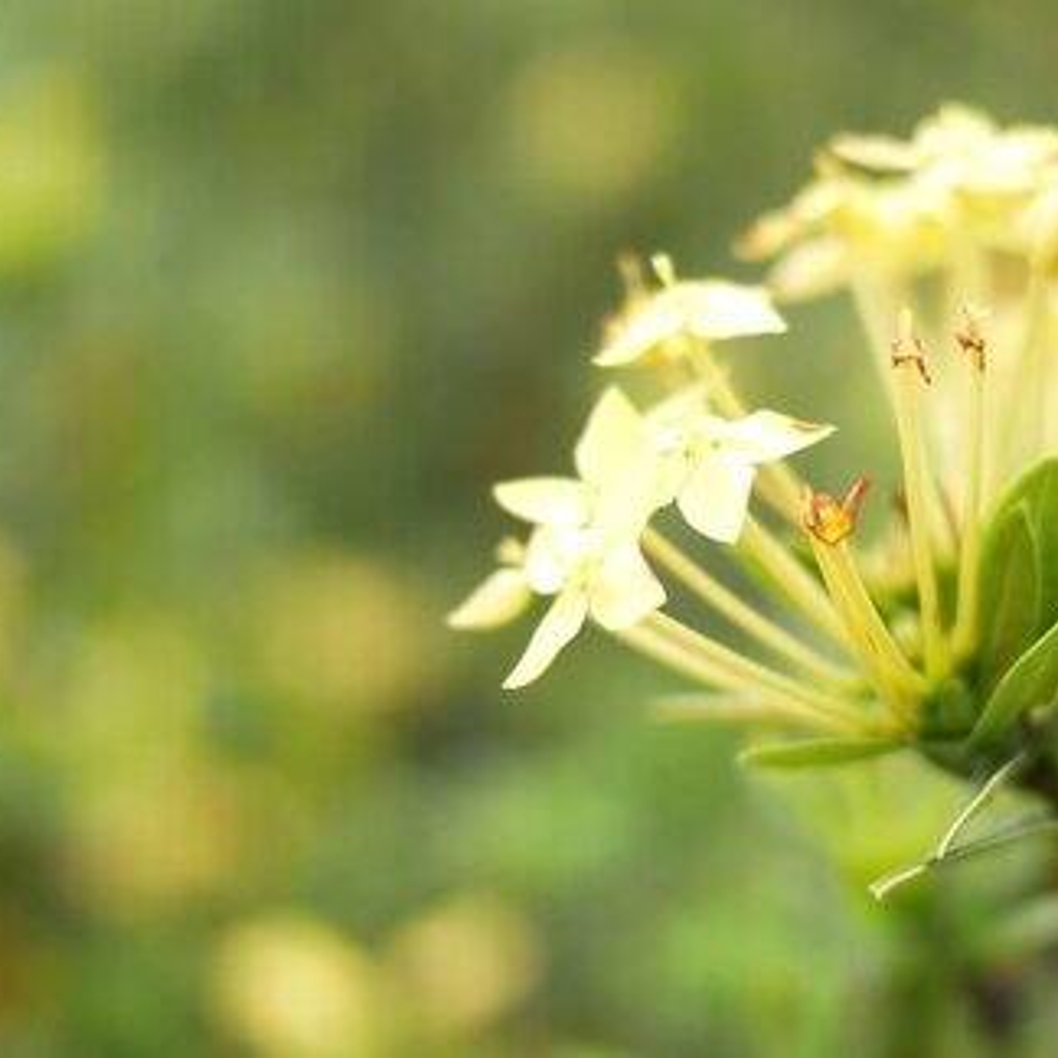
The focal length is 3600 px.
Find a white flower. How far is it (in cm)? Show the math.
Pixel: (582, 540)
Edge pixels: (517, 687), (635, 409)
Size in pixels = √((635 - 517)² + (687 - 409)²) = 302 px
Physical size ≈ 2.5 cm
Distance = focal length · physical size / size in pixels = 3600 · 2.5 / 302 = 29.8 cm
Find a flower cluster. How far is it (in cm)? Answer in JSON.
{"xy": [974, 422], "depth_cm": 30.6}
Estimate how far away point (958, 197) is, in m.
0.328
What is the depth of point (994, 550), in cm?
30.5
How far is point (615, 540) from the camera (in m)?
0.298
